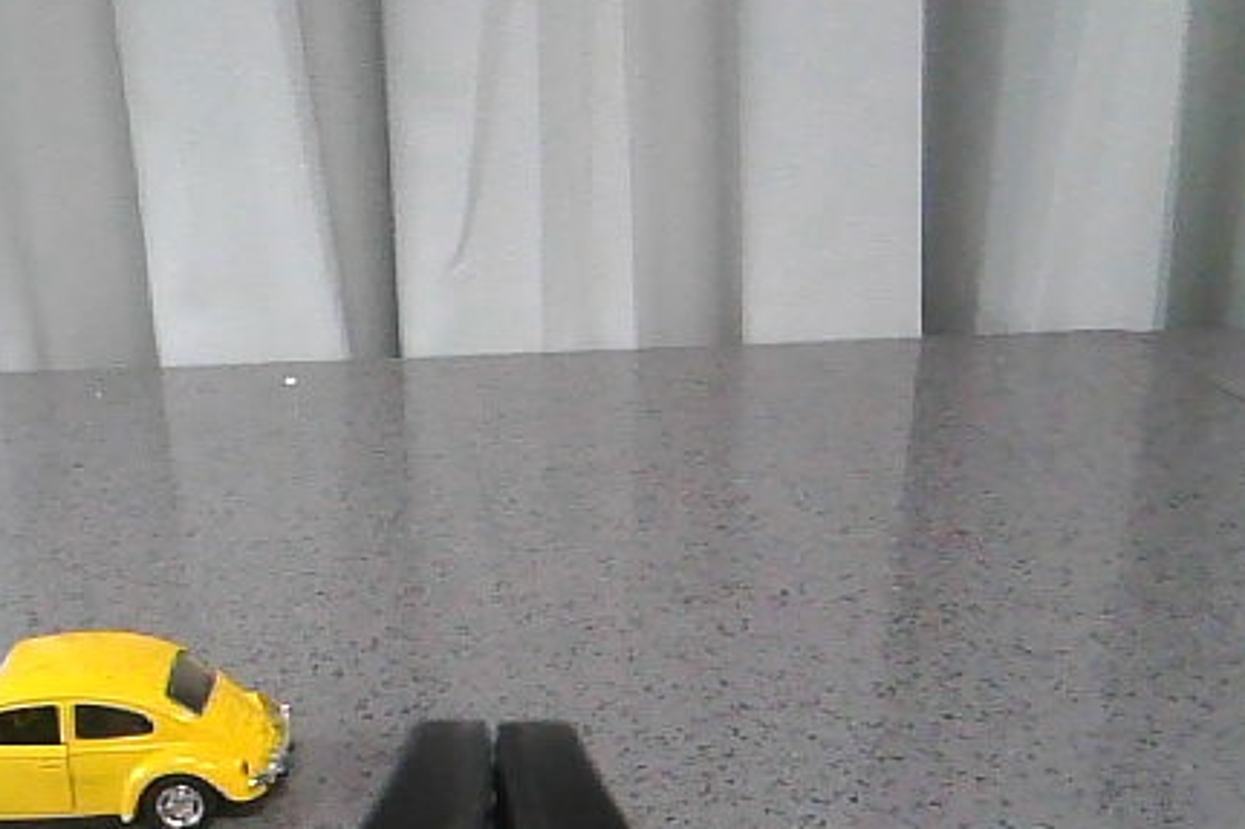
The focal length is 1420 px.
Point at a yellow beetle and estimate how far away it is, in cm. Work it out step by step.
Pixel: (99, 723)
Edges: (56, 636), (66, 815)
Span in the image = sqrt((66 - 56)^2 + (815 - 636)^2) = 179 px
Actual span ≈ 4.5 cm
Distance from the camera = focal length * actual span / span in the image = 1420 * 4.5 / 179 = 35.7 cm
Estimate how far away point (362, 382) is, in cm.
71.7
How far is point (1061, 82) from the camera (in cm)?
69.9
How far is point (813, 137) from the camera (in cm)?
70.9
